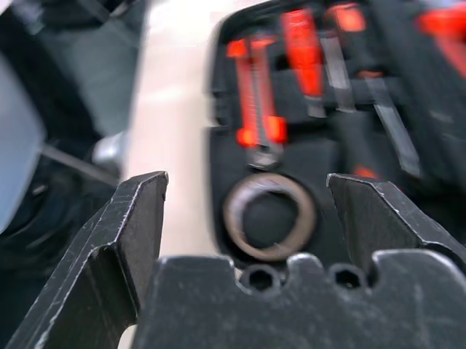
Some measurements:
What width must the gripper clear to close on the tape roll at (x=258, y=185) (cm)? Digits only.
5.5
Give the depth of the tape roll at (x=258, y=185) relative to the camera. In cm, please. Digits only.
17.6
